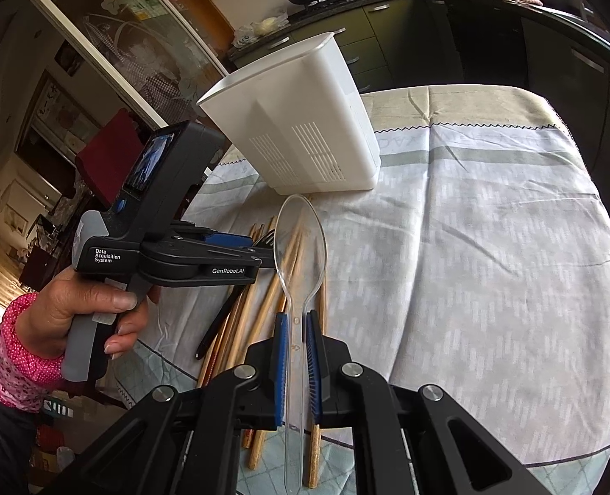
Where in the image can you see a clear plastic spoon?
[300, 254]

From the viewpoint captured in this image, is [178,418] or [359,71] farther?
[359,71]

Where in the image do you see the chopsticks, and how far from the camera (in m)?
(269,301), 0.244 m

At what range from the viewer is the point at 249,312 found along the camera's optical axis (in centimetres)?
25.3

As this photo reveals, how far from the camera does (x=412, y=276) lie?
19.8 cm

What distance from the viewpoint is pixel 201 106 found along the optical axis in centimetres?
21.8

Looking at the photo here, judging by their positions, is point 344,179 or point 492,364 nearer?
point 492,364

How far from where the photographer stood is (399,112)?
1.058 feet

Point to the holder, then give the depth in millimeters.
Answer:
[299,131], 221 millimeters

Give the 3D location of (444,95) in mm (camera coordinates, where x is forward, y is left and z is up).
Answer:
(303, -211, 230)

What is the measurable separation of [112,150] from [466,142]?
1.130 metres

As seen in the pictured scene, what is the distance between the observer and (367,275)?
0.714 ft

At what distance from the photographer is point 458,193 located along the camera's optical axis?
215 mm

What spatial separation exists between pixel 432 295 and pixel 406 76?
1776mm

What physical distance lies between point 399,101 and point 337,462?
0.445 metres

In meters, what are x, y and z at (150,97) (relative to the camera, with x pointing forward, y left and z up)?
(0.692, 0.537, 0.543)

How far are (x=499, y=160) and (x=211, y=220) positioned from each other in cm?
39.2

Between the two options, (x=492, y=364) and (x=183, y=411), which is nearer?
(x=183, y=411)

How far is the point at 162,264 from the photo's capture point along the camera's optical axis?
0.129 m

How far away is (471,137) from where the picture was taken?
241 millimetres
